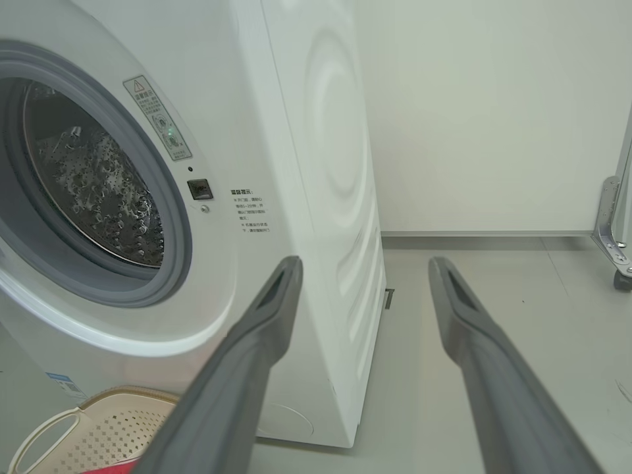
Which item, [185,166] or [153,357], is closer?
[185,166]

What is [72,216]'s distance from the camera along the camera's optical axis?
0.542 metres

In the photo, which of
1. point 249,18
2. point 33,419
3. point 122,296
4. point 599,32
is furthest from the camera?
point 33,419

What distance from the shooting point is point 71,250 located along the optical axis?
51.1 cm

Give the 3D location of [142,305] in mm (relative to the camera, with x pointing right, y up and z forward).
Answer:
(-231, -90, 448)

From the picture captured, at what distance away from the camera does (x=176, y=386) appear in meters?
0.496

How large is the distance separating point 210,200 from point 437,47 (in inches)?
24.36

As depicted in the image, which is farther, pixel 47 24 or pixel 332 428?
pixel 332 428

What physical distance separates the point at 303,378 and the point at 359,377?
15.6 centimetres

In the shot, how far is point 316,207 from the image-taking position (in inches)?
14.62

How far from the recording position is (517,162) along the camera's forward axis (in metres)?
0.746

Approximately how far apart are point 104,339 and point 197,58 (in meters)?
0.441

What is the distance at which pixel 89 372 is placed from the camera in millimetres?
550

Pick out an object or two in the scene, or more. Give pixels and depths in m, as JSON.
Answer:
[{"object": "white partition panel", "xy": [498, 112], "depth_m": 0.706}]

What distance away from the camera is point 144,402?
1.710 feet

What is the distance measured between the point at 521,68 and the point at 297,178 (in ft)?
2.069

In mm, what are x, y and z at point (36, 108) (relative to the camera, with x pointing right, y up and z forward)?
(-380, 174, 477)

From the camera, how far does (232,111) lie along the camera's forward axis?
27.1 centimetres
